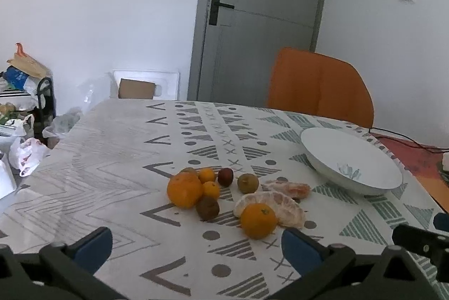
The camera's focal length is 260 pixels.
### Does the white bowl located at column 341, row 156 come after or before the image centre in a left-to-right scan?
after

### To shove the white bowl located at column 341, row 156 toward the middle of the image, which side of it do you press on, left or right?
right

